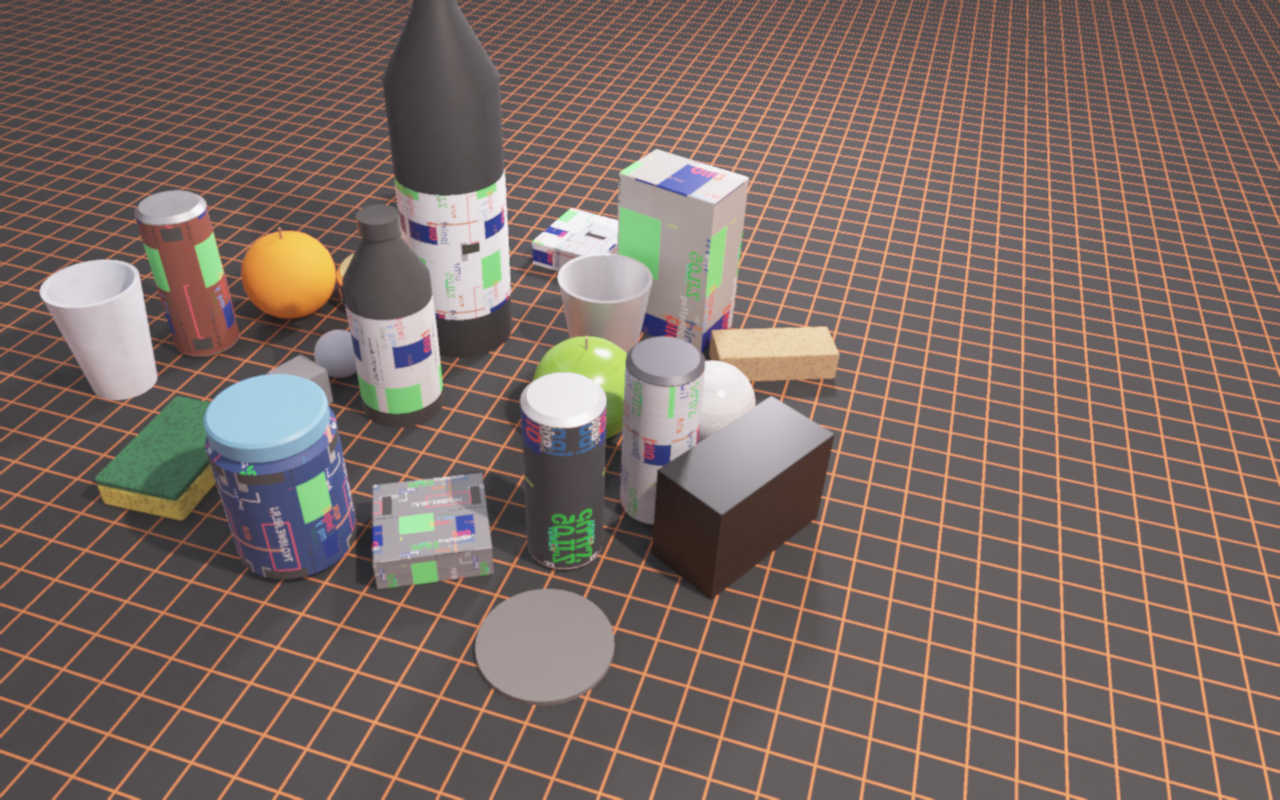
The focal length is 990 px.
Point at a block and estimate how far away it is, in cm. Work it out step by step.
Position in the image: (739, 495)
Opposite edges: (656, 557), (822, 427)
Size in pixels = sqrt((822 - 656)^2 + (557 - 427)^2) = 211 px
Actual size: about 14.5 cm
Depth = focal length * actual size / size in pixels = 990 * 14.5 / 211 = 68.0 cm
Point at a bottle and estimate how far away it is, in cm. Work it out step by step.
Position in the image: (392, 324)
Opposite edges: (373, 205), (410, 426)
Size in pixels = sqrt((410 - 373)^2 + (426 - 205)^2) = 224 px
Actual size: about 17.7 cm
Depth = focal length * actual size / size in pixels = 990 * 17.7 / 224 = 78.2 cm
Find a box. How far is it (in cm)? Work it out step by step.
Position in the image: (430, 531)
Opposite edges: (373, 537), (488, 524)
Size in pixels = sqrt((488 - 373)^2 + (537 - 524)^2) = 116 px
Actual size: about 7.6 cm
Depth = focal length * actual size / size in pixels = 990 * 7.6 / 116 = 64.9 cm
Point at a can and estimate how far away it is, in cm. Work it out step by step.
Position in the image: (188, 272)
Opposite edges: (166, 192), (208, 356)
Size in pixels = sqrt((208 - 166)^2 + (356 - 192)^2) = 169 px
Actual size: about 13.9 cm
Depth = focal length * actual size / size in pixels = 990 * 13.9 / 169 = 81.4 cm
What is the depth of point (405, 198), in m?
0.784
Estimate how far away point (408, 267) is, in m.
0.721
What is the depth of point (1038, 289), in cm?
99.2
